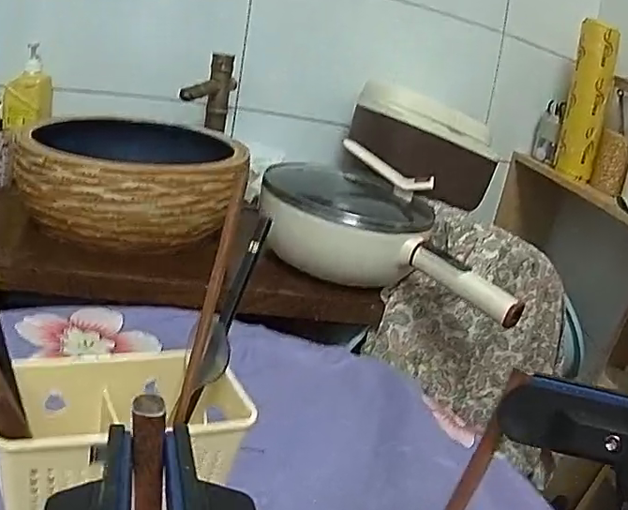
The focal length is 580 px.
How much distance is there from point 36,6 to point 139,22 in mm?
211

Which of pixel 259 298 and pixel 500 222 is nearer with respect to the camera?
pixel 259 298

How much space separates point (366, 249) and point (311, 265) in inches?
3.43

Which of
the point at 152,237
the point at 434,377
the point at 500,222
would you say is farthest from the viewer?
the point at 500,222

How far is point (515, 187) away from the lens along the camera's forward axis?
1383 millimetres

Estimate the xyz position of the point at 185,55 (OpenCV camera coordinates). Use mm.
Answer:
(-241, -404, 1093)

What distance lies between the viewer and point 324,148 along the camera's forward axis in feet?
4.097

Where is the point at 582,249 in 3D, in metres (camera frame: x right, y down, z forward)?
(0.693, -0.023, 1.355)

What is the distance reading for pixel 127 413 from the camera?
0.335 m

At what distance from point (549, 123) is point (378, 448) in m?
1.051

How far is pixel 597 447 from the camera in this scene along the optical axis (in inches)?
5.72

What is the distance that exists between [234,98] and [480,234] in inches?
22.39

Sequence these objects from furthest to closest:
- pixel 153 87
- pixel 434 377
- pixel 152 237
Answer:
pixel 153 87
pixel 434 377
pixel 152 237

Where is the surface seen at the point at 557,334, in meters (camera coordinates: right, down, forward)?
(0.465, 0.135, 1.007)

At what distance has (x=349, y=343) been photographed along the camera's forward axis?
2.976ft

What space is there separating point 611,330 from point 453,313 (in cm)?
59.0

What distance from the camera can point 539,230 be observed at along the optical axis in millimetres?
1446

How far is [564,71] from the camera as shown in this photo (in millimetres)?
1325

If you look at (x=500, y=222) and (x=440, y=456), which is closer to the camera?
(x=440, y=456)

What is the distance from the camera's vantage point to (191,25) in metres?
1.073

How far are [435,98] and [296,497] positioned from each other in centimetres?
102.6

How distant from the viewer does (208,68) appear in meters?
1.115

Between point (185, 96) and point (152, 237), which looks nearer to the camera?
point (152, 237)
